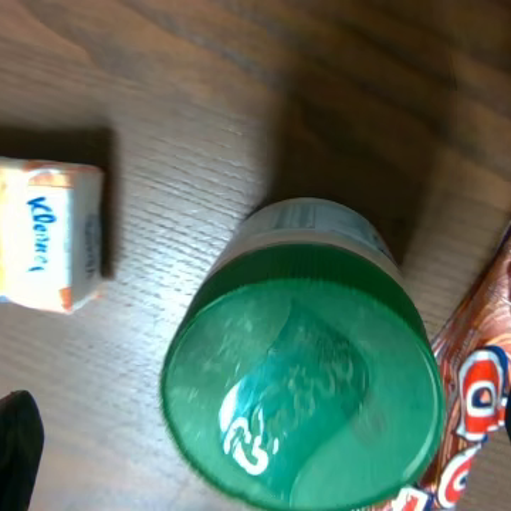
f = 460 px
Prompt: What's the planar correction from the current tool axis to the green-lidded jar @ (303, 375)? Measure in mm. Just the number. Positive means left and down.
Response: -9, -4

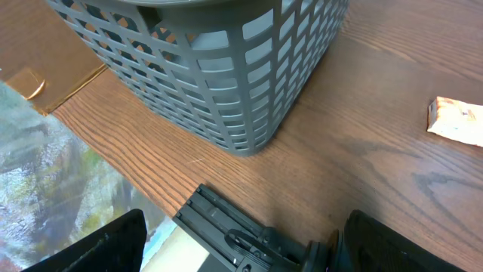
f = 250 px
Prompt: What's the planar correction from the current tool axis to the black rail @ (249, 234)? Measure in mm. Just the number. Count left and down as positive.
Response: -8, +168

